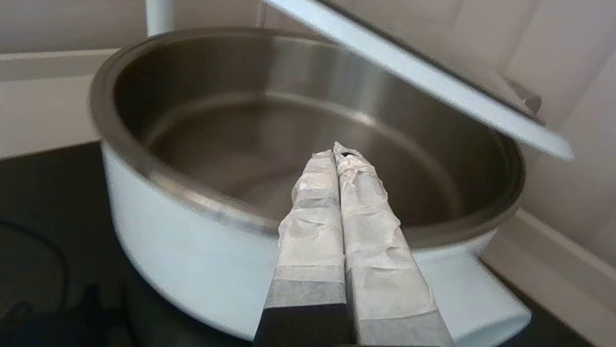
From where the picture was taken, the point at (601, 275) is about 12.7 inches away.
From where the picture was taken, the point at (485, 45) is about 15.7 inches away.
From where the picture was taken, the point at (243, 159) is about 15.1 inches away.
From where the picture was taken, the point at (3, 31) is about 18.5 inches away.
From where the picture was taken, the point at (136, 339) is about 9.0 inches away.
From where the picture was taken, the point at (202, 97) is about 15.8 inches away.
